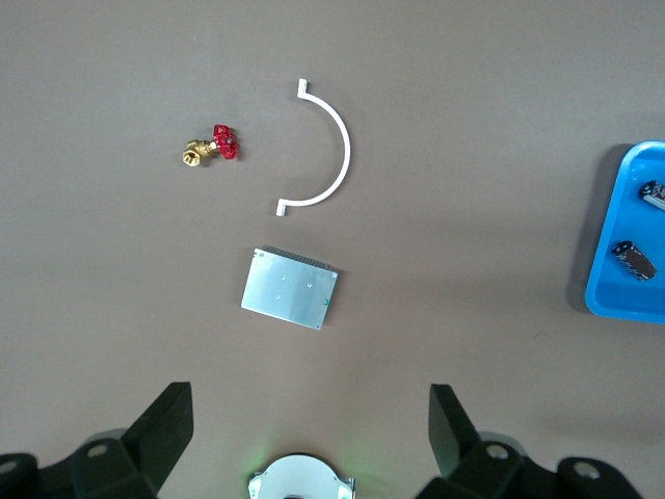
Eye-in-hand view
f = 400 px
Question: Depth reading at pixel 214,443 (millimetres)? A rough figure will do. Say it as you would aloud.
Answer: seven hundred thirty-one millimetres

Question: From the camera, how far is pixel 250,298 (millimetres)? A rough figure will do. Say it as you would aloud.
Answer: six hundred twenty-two millimetres

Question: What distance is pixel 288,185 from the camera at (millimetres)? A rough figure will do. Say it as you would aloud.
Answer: six hundred seventeen millimetres

